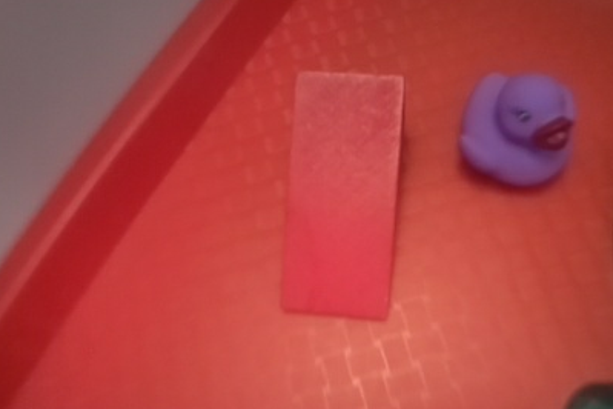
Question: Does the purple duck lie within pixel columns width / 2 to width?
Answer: yes

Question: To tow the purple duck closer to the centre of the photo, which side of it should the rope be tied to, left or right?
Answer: left

